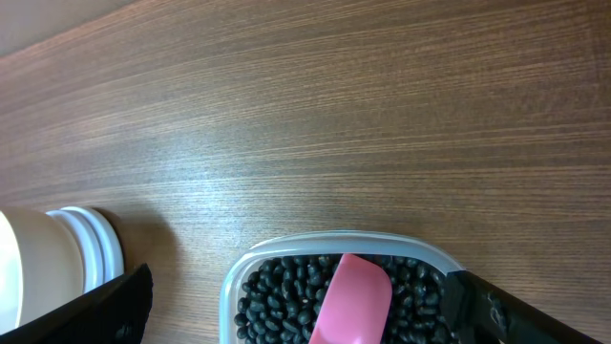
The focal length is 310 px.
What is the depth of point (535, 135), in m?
0.214
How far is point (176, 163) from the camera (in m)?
0.330
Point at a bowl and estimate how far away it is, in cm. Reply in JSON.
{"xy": [334, 242], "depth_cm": 18.7}
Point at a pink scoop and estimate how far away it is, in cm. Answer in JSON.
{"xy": [350, 321], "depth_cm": 16.7}
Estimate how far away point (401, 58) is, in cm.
25.4
